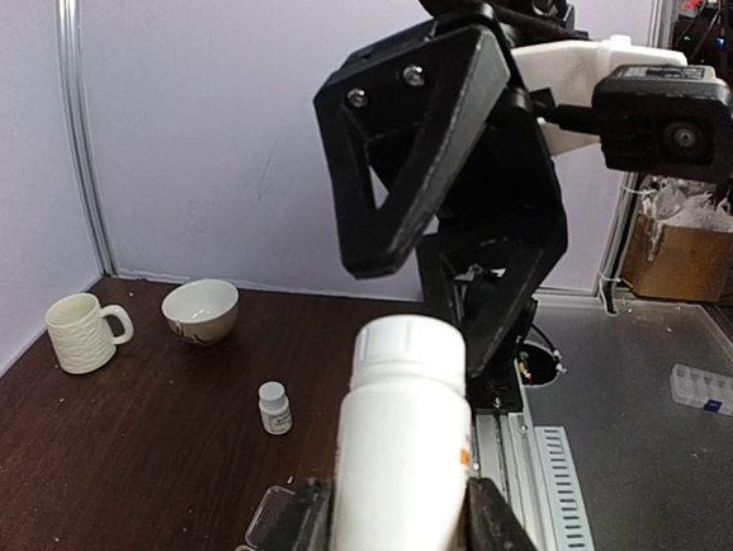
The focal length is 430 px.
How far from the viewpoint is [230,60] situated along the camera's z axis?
622 mm

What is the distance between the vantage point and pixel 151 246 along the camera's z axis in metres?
0.810

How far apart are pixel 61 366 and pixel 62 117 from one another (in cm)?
47.4

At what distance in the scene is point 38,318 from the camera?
631 millimetres

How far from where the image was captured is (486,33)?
11.2 cm

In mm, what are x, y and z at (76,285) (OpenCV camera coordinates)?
(-595, 18, 740)

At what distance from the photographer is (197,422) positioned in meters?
0.475

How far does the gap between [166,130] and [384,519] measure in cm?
78.1

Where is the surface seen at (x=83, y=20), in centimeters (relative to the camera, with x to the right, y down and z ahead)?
(-55.0, -48.3, 59.8)

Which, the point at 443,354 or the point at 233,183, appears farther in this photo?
the point at 233,183

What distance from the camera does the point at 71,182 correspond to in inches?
27.80

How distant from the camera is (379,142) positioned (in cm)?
14.6

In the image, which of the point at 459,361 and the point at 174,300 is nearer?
the point at 459,361

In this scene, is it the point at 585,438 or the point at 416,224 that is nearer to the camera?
the point at 416,224

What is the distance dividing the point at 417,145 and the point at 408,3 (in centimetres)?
57.8

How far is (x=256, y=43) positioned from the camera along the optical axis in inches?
23.79

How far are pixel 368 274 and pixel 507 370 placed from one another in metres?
0.489
